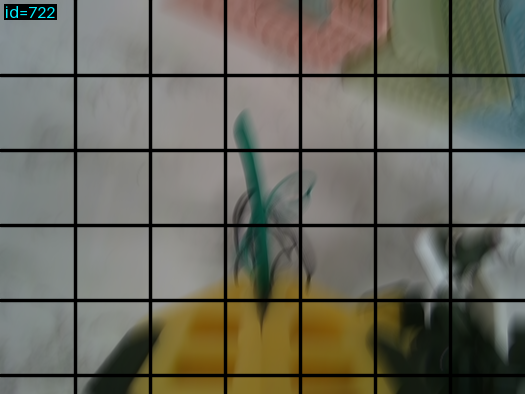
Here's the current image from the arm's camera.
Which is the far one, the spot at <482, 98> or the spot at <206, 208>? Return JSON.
{"result": "spot at <482, 98>"}
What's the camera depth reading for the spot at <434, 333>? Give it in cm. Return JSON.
{"result_cm": 18.1}
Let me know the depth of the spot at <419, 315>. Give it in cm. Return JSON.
{"result_cm": 22.4}
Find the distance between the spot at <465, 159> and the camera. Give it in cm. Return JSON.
{"result_cm": 46.2}
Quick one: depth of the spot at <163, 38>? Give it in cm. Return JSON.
{"result_cm": 28.2}
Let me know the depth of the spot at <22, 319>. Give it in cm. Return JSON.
{"result_cm": 19.5}
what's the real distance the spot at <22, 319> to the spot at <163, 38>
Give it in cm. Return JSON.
{"result_cm": 24.0}
